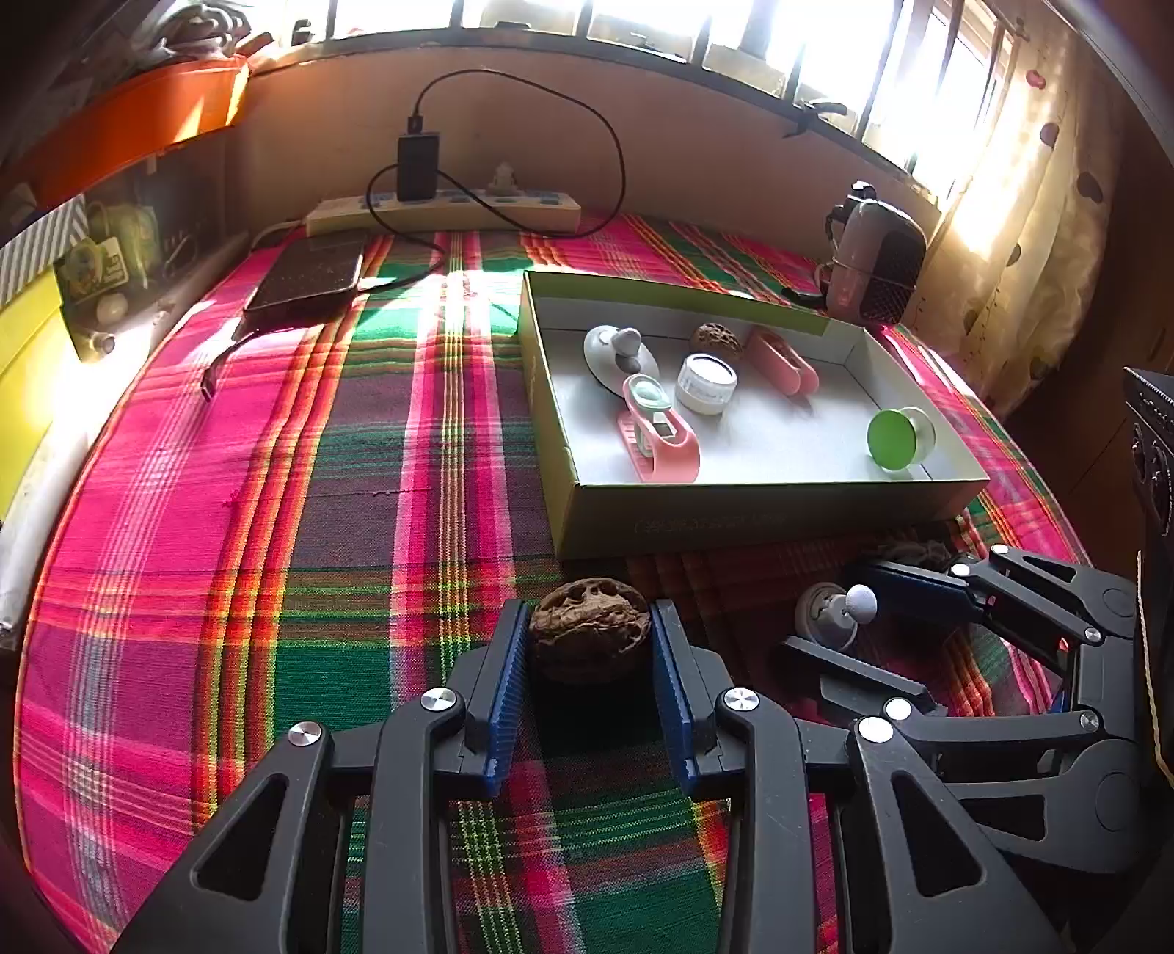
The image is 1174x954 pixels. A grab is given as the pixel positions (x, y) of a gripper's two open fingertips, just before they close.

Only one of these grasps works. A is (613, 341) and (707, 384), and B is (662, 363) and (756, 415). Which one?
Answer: B

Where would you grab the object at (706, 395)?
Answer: [[655, 376], [745, 416]]

